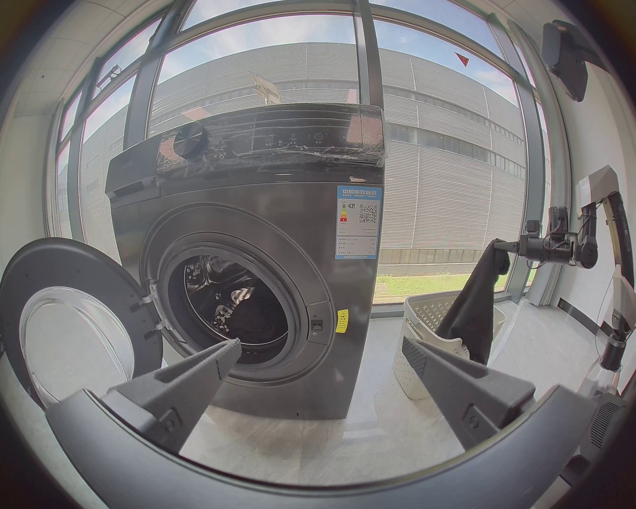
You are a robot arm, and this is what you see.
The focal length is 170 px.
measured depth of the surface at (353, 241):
257 millimetres
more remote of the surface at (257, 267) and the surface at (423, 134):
the surface at (423, 134)
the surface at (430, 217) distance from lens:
867 millimetres
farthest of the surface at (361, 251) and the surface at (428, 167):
the surface at (428, 167)
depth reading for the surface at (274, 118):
203 millimetres
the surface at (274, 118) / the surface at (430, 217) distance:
973 millimetres
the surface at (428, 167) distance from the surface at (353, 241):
885 millimetres
